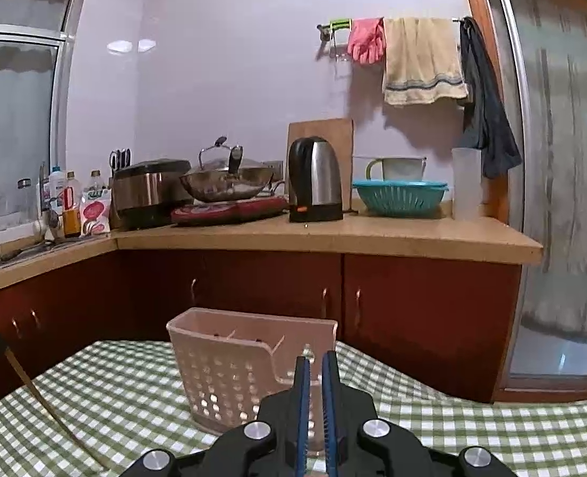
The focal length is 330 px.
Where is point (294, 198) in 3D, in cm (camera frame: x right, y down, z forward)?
(0.1, -10.6, 86.8)

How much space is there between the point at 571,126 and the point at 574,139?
6.6cm

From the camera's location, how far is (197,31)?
54.12 inches

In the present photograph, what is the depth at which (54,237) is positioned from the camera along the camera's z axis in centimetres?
109.9

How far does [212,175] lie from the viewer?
965mm

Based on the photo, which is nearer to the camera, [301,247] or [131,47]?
[301,247]

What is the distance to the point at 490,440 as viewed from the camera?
0.281 metres

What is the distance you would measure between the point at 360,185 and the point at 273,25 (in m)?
0.900

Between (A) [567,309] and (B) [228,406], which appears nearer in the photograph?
(B) [228,406]

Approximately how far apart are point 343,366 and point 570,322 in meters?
1.357

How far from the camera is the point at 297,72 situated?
122.0 cm

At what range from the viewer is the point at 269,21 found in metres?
1.228

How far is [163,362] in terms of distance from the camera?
0.530 metres

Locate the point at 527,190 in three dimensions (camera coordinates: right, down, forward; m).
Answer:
(0.897, -0.222, 1.019)

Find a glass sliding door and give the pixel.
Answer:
[578,193]

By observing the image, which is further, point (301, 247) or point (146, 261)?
point (146, 261)

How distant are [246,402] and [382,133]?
106.6 centimetres

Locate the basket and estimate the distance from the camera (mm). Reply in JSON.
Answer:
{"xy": [227, 373], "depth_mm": 313}

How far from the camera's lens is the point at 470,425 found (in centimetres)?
31.4
